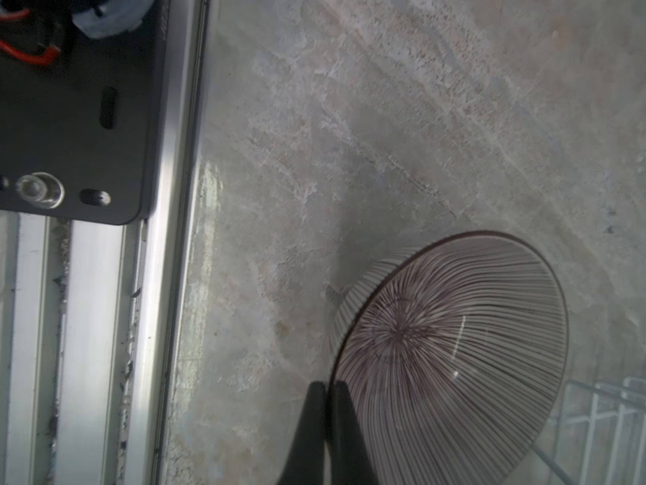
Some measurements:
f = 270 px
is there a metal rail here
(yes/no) Yes.
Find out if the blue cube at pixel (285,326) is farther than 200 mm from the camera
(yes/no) The camera can't see the blue cube from here.
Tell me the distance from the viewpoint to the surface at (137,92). 116 mm.
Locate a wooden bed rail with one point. I don't see any wooden bed rail in this image.
